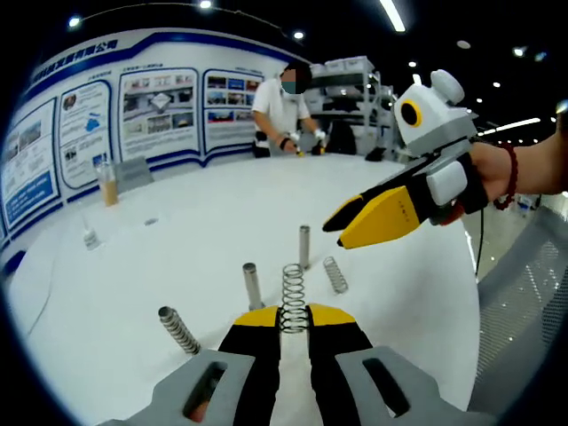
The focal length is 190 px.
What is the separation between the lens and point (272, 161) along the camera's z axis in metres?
1.19

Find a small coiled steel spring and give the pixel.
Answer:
(292, 294)

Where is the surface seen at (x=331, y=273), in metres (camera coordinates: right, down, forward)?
(0.052, 0.068, 0.217)

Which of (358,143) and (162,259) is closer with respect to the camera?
(162,259)

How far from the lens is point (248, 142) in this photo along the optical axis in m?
2.47

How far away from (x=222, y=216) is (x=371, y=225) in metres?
0.35

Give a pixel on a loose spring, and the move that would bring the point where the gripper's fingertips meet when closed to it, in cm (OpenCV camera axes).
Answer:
(335, 274), offset (5.2, 0.9, 9.8)

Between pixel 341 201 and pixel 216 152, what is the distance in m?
2.13

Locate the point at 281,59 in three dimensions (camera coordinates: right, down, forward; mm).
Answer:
(-114, -2594, 2292)

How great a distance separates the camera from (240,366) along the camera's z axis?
48 mm

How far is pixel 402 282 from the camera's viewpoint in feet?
0.65

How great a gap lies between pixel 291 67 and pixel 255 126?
1464 millimetres

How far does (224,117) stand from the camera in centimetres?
205.0

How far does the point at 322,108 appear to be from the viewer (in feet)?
7.16

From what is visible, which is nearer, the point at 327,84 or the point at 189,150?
the point at 189,150

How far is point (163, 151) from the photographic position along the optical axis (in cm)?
163.6

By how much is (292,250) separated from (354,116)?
239.6 cm

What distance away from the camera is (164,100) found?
1.41 m

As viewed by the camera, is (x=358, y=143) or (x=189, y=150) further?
(x=358, y=143)
